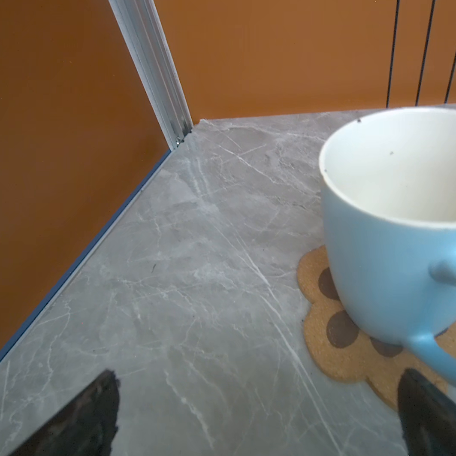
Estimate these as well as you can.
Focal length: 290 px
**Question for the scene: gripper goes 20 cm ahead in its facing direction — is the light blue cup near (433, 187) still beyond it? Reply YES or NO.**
NO

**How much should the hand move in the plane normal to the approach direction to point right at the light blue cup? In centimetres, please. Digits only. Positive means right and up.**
(9.7, 3.3)

